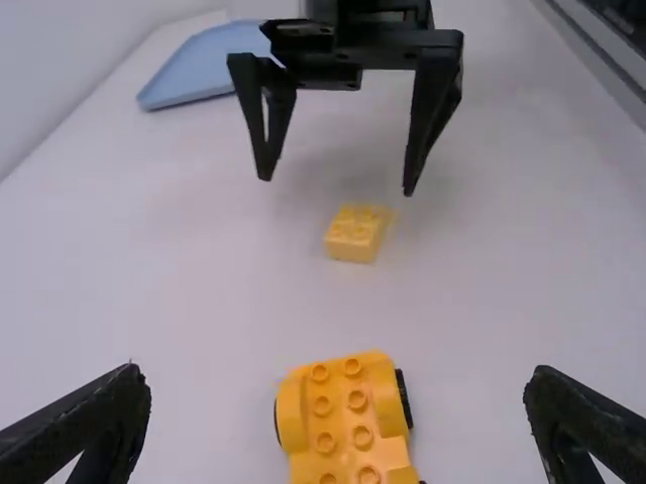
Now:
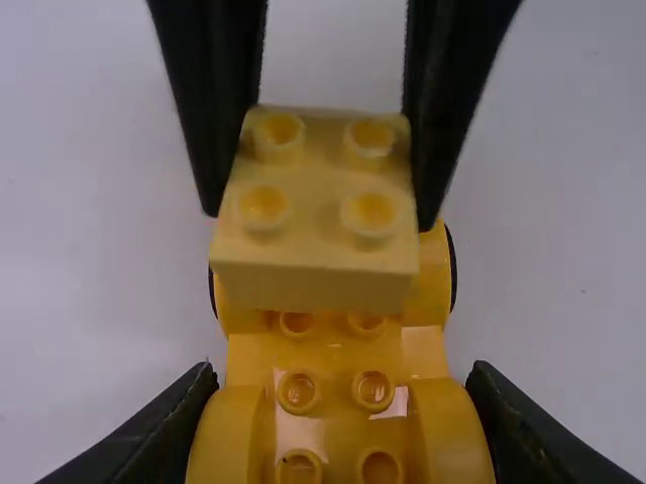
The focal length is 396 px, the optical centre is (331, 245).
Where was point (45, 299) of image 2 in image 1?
[173, 376]
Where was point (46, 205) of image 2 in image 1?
[172, 326]
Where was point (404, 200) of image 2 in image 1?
moved
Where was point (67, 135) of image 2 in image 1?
[180, 285]
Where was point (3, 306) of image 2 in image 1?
[154, 380]
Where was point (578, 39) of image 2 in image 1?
[477, 191]
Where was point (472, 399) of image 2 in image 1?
on the gripper
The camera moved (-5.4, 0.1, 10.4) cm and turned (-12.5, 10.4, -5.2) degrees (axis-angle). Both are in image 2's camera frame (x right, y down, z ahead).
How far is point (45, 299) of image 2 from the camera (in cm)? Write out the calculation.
Same point in image 1: (173, 376)
Lens distortion: small
Without the rotation = (173, 376) rotated by (12.5, -10.4, 5.2) degrees = (83, 274)
Disparity in x = 83 - 45 = 38 px
Pixels from centre = 83 - 331 = -248 px
Depth = (focal length * move right - pixels from centre * move ahead) / disparity = (396 * (-5.4) - (-248) * 10.4) / 38 = (-2138.4 - (-2579.2)) / 38 = 440.8 / 38 = 11.6 cm
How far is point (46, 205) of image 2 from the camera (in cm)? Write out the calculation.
Same point in image 1: (172, 326)
Lens distortion: small
Without the rotation = (172, 326) rotated by (12.5, -10.4, 5.2) degrees = (81, 223)
Disparity in x = 81 - 46 = 35 px
Pixels from centre = 81 - 331 = -250 px
Depth = (focal length * move right - pixels from centre * move ahead) / disparity = (396 * (-5.4) - (-250) * 10.4) / 35 = (-2138.4 - (-2600)) / 35 = 461.6 / 35 = 13.2 cm
